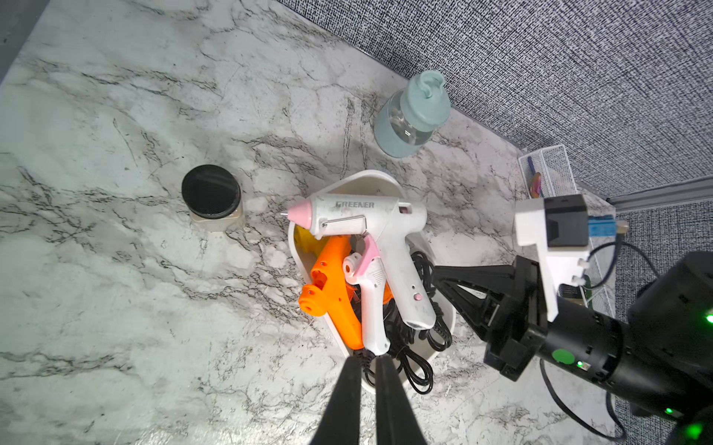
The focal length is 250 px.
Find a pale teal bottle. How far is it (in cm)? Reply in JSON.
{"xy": [417, 110], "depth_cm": 30.9}
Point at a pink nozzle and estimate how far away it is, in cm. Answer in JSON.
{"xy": [300, 210], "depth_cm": 24.7}
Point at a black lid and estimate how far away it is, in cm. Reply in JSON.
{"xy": [209, 187], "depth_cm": 20.7}
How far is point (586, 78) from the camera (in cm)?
41.1
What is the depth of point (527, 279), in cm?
22.1
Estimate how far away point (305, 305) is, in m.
0.238
